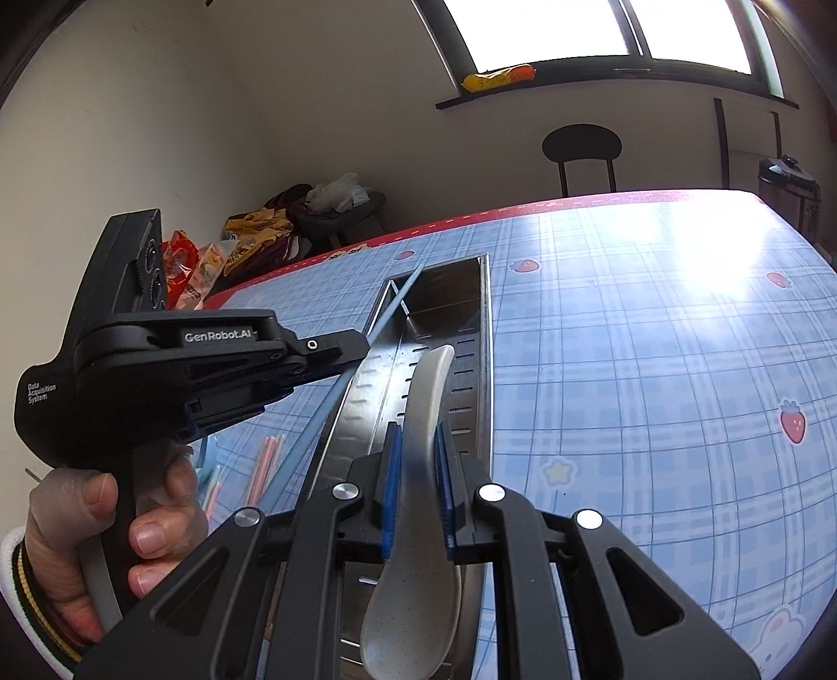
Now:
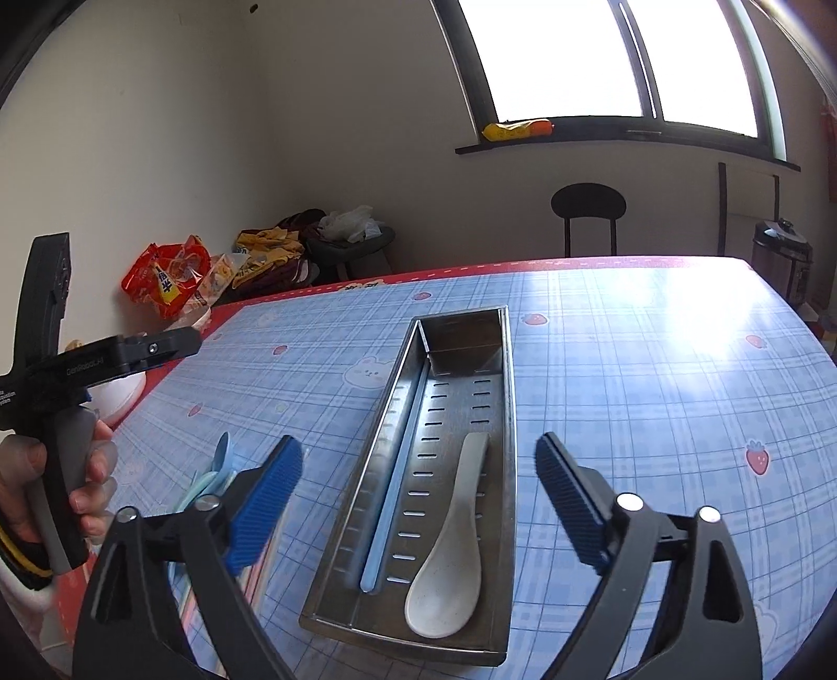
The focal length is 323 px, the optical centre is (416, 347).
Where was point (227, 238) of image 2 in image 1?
[215, 227]
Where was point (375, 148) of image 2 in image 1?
[353, 114]
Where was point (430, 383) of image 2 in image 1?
[408, 349]
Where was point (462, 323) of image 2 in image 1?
[440, 277]
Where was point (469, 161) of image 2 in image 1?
[451, 115]
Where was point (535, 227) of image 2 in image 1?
[529, 175]
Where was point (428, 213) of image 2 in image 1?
[416, 172]
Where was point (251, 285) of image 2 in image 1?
[243, 270]
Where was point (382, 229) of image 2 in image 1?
[370, 194]
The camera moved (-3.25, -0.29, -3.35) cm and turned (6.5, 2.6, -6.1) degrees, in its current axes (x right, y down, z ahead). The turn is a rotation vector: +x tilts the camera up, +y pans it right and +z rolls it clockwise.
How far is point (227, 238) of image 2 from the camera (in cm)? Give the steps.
Same point in image 1: (215, 227)
Lens distortion: too large to triangulate
Depth by eye ≈ 99.3 cm
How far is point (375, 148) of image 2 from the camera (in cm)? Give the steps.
Same point in image 1: (353, 114)
Lens distortion: too large to triangulate
Depth by eye ≈ 108.7 cm
